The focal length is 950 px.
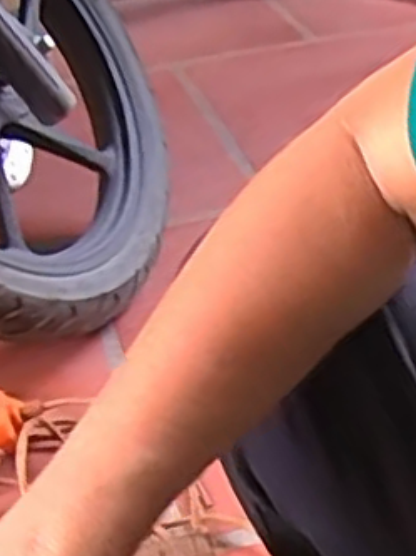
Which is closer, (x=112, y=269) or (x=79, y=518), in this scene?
(x=79, y=518)

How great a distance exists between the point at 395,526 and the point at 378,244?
0.12 m

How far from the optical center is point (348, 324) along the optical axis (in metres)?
0.37

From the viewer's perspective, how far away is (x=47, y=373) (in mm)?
980

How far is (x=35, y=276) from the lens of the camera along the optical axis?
0.90m

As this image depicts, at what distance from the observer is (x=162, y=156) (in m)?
1.16

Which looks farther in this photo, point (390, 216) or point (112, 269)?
point (112, 269)

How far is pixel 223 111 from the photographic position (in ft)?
4.91

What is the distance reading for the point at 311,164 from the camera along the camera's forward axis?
0.37 meters

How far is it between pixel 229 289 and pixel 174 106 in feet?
3.97

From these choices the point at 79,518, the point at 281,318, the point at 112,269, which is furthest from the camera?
the point at 112,269

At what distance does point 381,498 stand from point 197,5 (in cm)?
163.0

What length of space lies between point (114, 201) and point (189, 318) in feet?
2.51

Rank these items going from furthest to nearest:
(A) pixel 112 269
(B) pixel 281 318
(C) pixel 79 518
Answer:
(A) pixel 112 269, (B) pixel 281 318, (C) pixel 79 518

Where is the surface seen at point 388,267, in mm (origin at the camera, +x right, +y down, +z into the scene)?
(70, -4, 373)

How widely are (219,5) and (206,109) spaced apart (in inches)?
18.76

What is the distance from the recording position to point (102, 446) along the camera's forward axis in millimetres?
311

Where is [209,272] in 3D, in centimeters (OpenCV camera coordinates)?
(0.0, -0.2, 35.3)

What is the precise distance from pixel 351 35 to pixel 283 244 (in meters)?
1.45

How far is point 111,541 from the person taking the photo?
295mm

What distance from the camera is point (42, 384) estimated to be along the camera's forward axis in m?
0.97

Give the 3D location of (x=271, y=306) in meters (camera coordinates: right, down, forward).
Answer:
(0.023, 0.010, 0.346)
